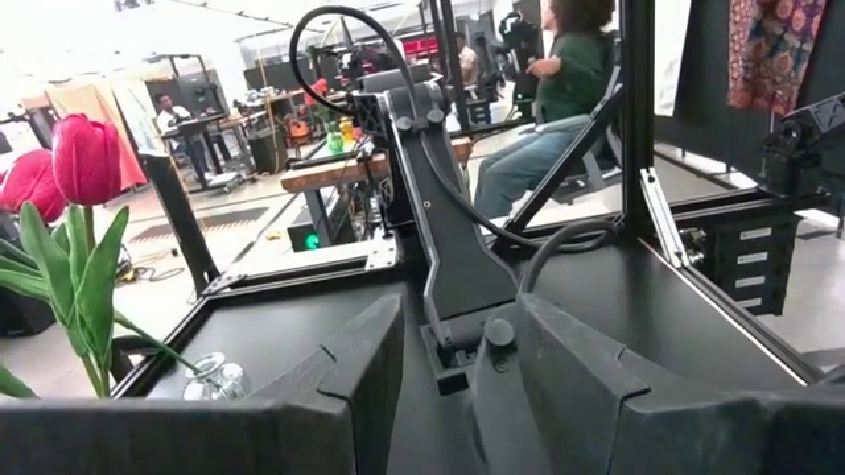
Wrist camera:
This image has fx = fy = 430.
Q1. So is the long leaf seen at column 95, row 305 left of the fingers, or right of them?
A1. left

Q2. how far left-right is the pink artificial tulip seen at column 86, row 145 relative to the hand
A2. left 0.181 metres

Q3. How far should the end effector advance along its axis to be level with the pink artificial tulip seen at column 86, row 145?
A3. 0.119 metres

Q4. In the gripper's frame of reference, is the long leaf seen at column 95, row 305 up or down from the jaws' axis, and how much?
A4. down 0.062 metres

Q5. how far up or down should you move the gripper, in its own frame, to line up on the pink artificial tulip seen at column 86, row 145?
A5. up 0.028 metres

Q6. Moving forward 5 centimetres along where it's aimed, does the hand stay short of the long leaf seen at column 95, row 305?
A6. yes

